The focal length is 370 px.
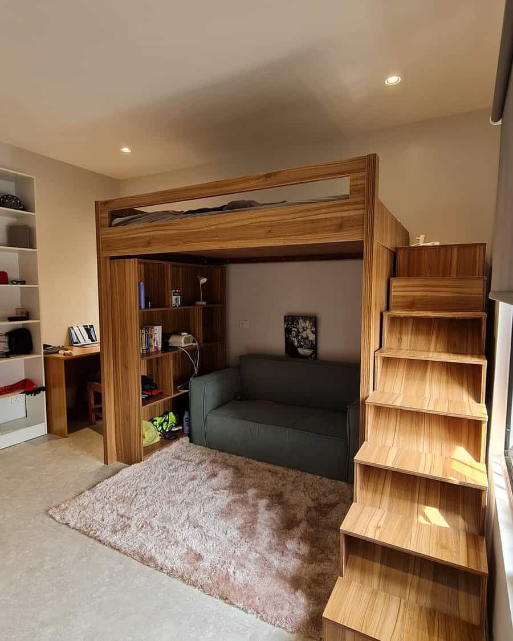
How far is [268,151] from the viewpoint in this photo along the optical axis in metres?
3.61

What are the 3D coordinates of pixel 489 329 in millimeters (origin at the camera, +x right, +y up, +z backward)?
(1423, -52, -2264)

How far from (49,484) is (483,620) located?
2.72 metres

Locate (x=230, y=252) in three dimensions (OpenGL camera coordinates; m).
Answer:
(-0.22, 0.57, -3.11)

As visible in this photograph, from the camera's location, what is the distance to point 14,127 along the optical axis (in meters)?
3.13

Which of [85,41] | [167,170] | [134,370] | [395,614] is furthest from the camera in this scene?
[167,170]

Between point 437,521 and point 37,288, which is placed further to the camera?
point 37,288

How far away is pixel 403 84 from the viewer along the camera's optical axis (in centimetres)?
244

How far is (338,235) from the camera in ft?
6.47

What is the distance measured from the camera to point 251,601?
1669mm

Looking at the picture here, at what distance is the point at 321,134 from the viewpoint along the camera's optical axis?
3223 mm

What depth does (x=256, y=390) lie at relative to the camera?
3.57 meters

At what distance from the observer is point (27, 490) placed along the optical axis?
2625 millimetres

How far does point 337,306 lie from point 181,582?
94.8 inches

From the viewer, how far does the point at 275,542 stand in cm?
204

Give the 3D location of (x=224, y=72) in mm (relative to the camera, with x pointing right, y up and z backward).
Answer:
(-200, 1541, -2297)

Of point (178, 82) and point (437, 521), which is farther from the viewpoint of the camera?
point (178, 82)

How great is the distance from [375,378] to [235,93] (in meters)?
2.10

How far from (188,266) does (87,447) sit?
1.88m

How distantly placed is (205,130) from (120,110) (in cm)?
69

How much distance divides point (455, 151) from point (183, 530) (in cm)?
326

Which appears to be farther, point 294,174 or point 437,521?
point 294,174

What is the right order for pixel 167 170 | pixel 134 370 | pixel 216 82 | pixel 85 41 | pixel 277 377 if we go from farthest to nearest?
pixel 167 170 → pixel 277 377 → pixel 134 370 → pixel 216 82 → pixel 85 41
